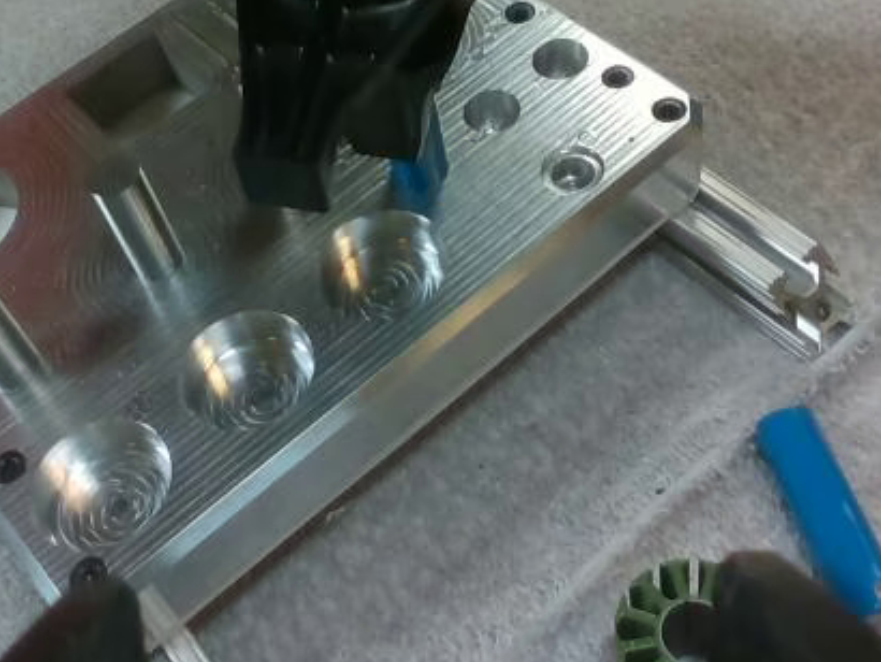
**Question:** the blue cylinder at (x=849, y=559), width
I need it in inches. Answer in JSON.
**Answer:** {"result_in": 0.7}

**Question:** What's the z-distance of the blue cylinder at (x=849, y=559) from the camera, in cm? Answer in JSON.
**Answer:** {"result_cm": 36.0}

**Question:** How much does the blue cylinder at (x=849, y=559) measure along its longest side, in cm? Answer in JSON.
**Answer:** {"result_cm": 6.4}

